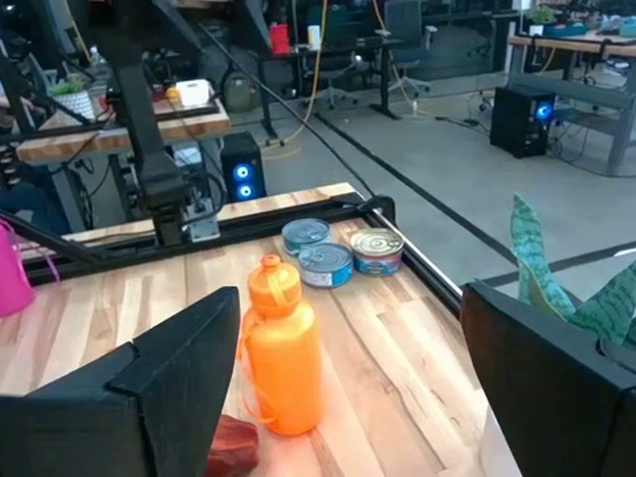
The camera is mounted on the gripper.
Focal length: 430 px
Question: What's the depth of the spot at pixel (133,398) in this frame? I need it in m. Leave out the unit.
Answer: 0.06

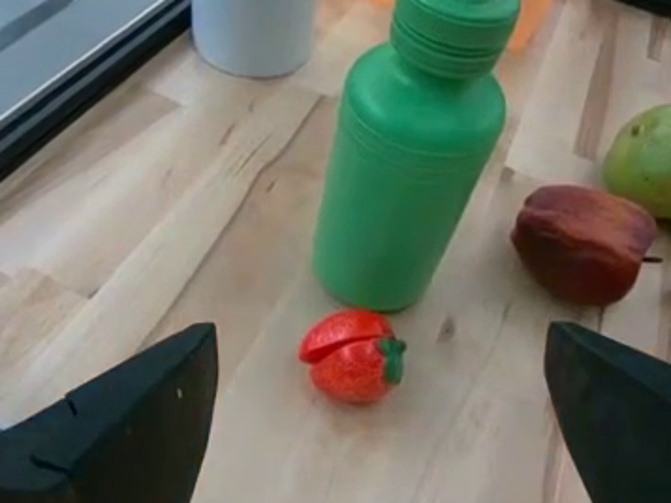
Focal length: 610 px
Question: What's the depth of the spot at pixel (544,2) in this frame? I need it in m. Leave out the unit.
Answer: 0.51

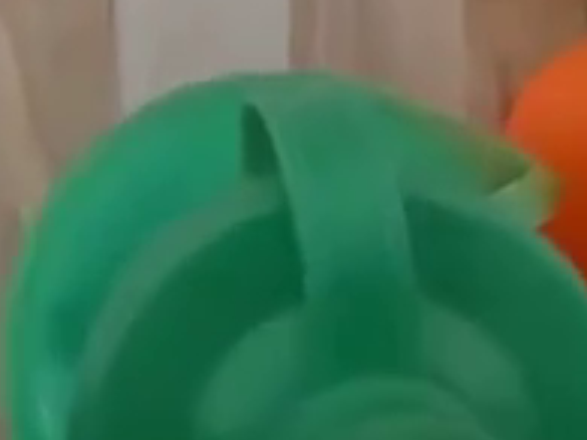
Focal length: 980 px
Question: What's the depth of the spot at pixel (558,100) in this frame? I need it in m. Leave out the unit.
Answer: 0.24

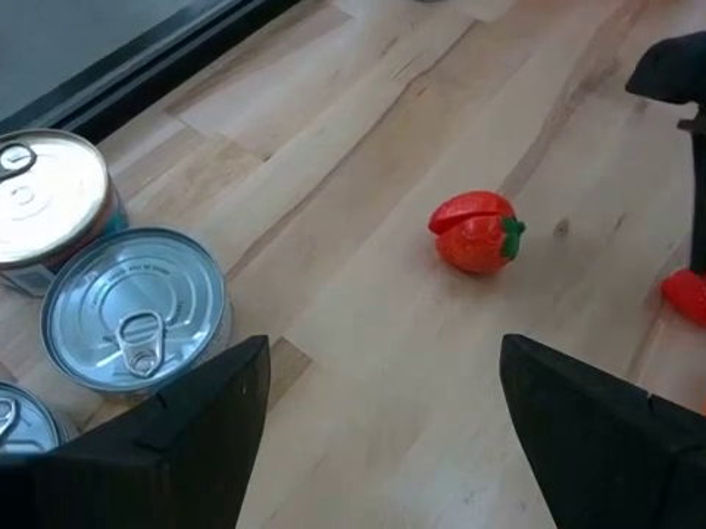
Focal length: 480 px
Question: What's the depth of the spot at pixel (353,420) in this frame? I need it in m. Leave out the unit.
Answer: 0.24

